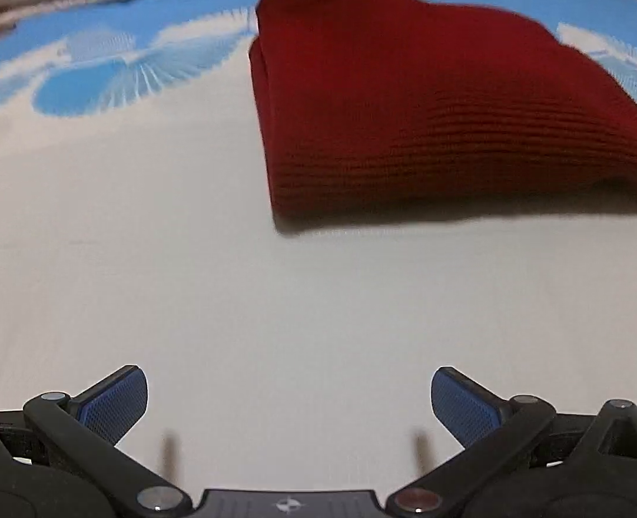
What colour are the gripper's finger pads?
The gripper's finger pads are blue.

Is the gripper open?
Yes, the gripper's fingers are spread apart.

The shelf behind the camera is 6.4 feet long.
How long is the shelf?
6.4 feet

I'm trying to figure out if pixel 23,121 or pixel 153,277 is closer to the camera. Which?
Pixel 153,277.

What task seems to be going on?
The gripper seems to be about to handle or fold a piece of fabric.

